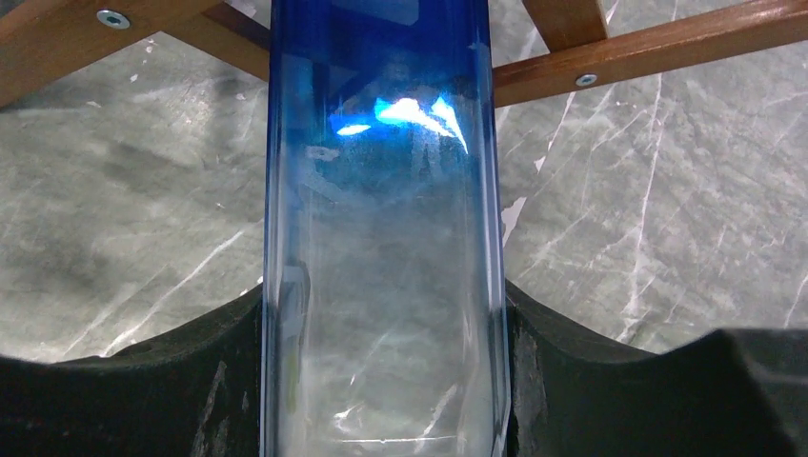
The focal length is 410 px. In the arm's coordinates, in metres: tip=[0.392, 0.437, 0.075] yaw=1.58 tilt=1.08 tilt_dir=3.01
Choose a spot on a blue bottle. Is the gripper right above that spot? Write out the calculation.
Blue bottle: pixel (385, 386)
Where the gripper would land: (395, 278)
Offset right in the image ≈ -0.011 m
Offset up in the image ≈ -0.030 m
Image right, in the arm's axes = (cos(yaw), sin(yaw)) = (cos(1.58), sin(1.58)) = (-0.009, 1.000)
Image up, in the arm's axes = (-sin(yaw), cos(yaw)) = (-1.000, -0.009)
Move = offset right · image right + offset up · image up = -0.011 · (-0.009, 1.000) + (-0.030) · (-1.000, -0.009) = (0.030, -0.011) m
Goal = tip + move = (0.392, 0.437) + (0.030, -0.011) = (0.422, 0.426) m
Distance to move = √(0.030² + (-0.011)²) = 0.032 m
Lined up (within 0.02 m)? 0.032 ≥ 0.02, so no
